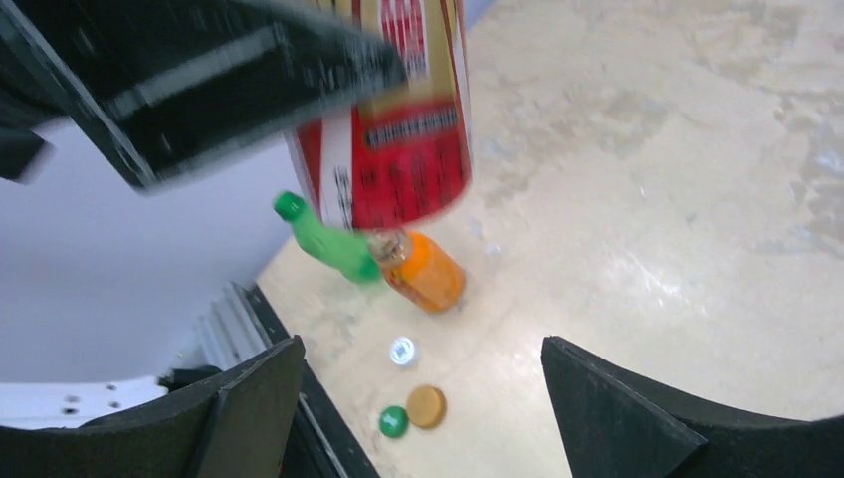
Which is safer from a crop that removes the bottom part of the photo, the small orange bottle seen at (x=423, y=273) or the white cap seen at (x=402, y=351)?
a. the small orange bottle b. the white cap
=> a
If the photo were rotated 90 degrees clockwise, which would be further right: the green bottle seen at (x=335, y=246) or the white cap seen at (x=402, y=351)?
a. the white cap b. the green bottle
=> b
